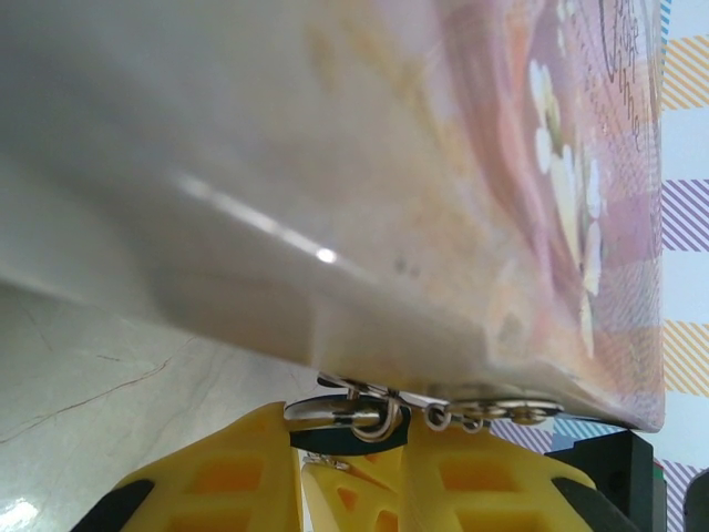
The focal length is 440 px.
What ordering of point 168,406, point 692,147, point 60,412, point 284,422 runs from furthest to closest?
1. point 692,147
2. point 168,406
3. point 60,412
4. point 284,422

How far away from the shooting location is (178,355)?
0.138m

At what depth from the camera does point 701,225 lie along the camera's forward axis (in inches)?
20.82

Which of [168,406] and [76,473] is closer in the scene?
[76,473]

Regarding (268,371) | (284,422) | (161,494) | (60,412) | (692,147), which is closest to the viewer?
(161,494)

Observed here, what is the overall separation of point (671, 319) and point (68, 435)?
25.44 inches

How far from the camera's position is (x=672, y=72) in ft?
1.786

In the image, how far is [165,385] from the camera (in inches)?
5.31

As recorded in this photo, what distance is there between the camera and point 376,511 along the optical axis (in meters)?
0.116

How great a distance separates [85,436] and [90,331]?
0.092 ft

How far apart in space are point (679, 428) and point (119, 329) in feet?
2.166

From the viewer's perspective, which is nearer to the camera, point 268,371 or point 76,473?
point 76,473

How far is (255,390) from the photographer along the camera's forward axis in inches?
6.75

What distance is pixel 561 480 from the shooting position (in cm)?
6.2

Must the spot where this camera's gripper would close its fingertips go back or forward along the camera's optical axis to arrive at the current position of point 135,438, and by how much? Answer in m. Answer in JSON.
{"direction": "forward", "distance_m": 0.035}

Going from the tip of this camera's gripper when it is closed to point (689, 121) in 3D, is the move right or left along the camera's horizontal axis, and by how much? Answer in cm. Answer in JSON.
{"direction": "right", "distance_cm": 42.4}

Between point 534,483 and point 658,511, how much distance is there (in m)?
0.098

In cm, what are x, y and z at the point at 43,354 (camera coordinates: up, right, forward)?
(-2.1, -7.3, 10.4)

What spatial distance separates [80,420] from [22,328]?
30 millimetres

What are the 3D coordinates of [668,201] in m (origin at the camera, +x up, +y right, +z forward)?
(0.084, 0.407, 0.546)

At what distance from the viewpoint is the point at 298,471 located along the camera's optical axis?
67mm

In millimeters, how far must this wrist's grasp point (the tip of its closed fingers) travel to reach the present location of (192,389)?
74

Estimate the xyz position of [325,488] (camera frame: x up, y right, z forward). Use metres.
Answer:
(-0.060, -0.006, 0.118)

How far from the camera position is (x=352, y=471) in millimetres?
121

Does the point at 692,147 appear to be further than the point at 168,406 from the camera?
Yes

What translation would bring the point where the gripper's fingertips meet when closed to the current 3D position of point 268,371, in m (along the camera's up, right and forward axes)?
(-0.007, -0.033, 0.085)

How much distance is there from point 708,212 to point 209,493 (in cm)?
66.2
